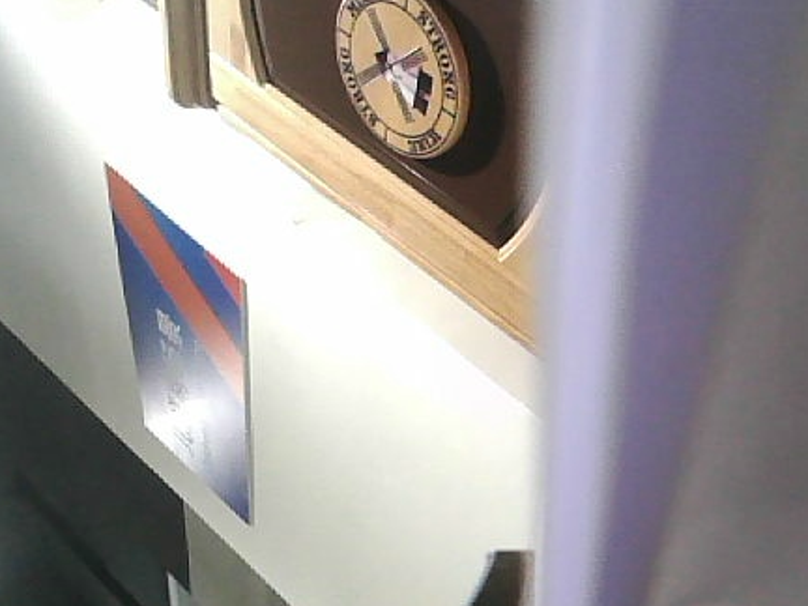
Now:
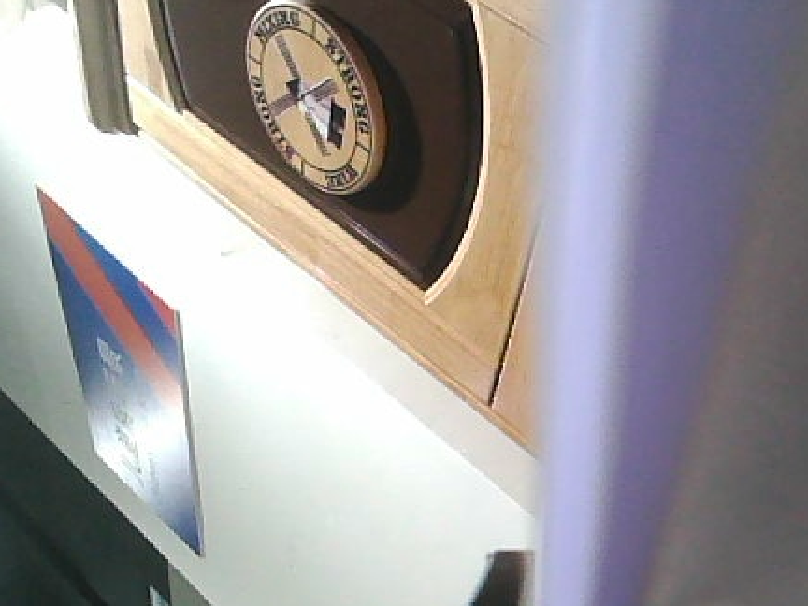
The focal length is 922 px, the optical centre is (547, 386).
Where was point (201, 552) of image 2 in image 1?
[250, 520]
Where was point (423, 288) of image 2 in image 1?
[497, 246]
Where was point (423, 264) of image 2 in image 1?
[499, 223]
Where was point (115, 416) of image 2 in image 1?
[169, 387]
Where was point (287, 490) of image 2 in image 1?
[345, 452]
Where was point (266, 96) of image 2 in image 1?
[353, 67]
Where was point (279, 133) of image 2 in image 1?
[364, 102]
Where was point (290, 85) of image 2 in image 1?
[379, 55]
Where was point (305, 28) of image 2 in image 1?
[398, 1]
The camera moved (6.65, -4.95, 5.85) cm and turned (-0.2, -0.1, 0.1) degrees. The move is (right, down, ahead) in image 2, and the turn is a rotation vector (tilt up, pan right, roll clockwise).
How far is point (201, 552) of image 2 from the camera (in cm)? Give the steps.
Same point in image 1: (250, 520)
Lens distortion: small
Corrected for the turn = (250, 520) rotated by (0.2, 0.1, -0.1) degrees = (252, 517)
Parallax in x = 252 − 201 = 51 px
Pixels from centre = 252 − 547 = -295 px
Depth = (focal length × move right − pixels from centre × move ahead) ÷ parallax = (922 × 6.65 − (-295) × 5.85) ÷ 51 = (6131.3 − (-1725.75)) ÷ 51 = 7857.05 ÷ 51 = 154.1 cm
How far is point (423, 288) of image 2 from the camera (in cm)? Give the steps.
Same point in image 1: (497, 246)
Lens distortion: small
Corrected for the turn = (497, 246) rotated by (0.2, 0.1, -0.1) degrees = (498, 243)
Parallax in x = 498 − 423 = 75 px
Pixels from centre = 498 − 547 = -49 px
Depth = (focal length × move right − pixels from centre × move ahead) ÷ parallax = (922 × 6.65 − (-49) × 5.85) ÷ 75 = (6131.3 − (-286.65)) ÷ 75 = 6417.95 ÷ 75 = 85.6 cm
